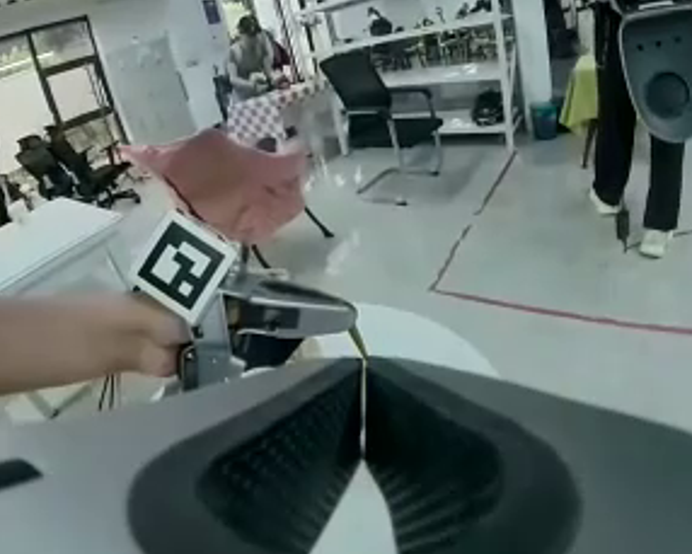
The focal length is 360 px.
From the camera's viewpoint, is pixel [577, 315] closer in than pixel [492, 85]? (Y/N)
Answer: Y
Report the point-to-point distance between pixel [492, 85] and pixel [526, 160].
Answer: around 0.94 meters
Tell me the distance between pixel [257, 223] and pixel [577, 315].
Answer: around 1.35 meters
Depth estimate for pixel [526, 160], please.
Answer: around 2.29 meters
